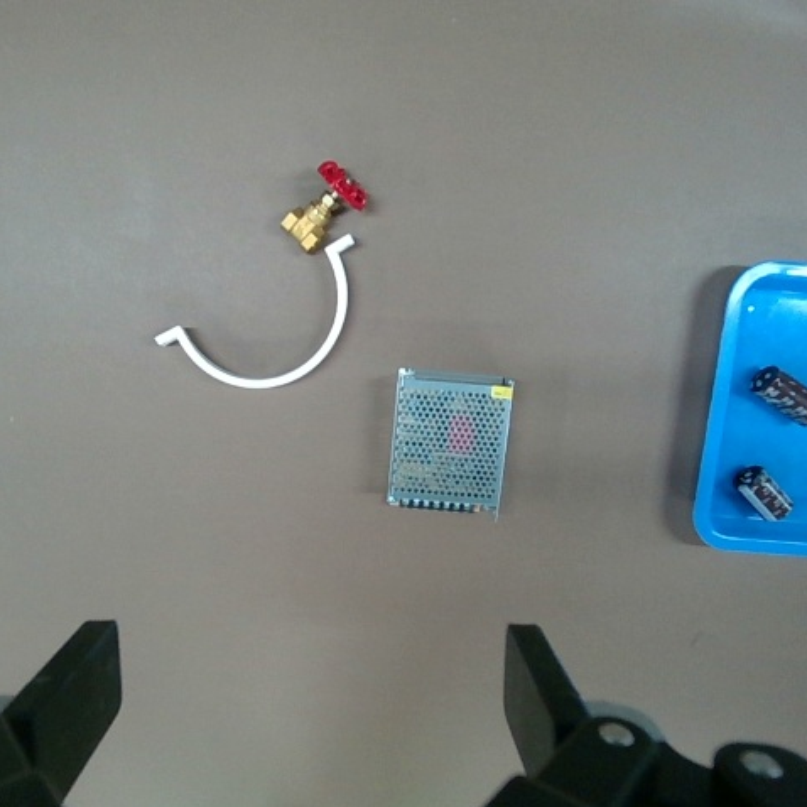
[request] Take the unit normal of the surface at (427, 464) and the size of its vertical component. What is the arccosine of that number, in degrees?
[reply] 3
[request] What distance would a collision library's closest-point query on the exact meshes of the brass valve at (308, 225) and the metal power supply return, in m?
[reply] 0.13
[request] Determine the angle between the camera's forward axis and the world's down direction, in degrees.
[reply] 9
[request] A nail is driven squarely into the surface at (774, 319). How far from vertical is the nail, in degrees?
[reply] 0
